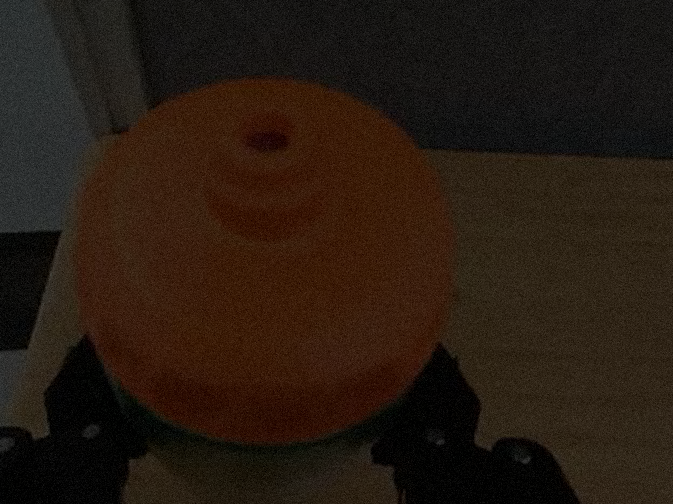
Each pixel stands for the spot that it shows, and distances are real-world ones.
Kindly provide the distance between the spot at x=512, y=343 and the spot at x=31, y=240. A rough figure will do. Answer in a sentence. As the crow flies, the spot at x=512, y=343 to the spot at x=31, y=240 is 1075mm.
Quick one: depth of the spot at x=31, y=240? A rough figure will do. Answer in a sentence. The photo places the spot at x=31, y=240 at a depth of 1055mm.
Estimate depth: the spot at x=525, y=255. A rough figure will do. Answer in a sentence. The estimated depth of the spot at x=525, y=255 from the camera is 349mm.
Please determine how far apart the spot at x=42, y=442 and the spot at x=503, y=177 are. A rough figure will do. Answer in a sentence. The vector from the spot at x=42, y=442 to the spot at x=503, y=177 has a length of 335mm.
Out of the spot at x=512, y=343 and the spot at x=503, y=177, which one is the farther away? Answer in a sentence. From the camera's viewpoint, the farther of the spot at x=512, y=343 and the spot at x=503, y=177 is the spot at x=503, y=177.
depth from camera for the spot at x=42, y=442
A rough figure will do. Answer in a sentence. The camera sees the spot at x=42, y=442 at a depth of 118mm.
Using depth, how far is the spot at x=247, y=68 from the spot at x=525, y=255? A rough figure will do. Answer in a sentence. The distance separating the spot at x=247, y=68 and the spot at x=525, y=255 is roughly 217mm.
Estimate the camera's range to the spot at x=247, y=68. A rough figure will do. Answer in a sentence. The spot at x=247, y=68 has a depth from the camera of 327mm.
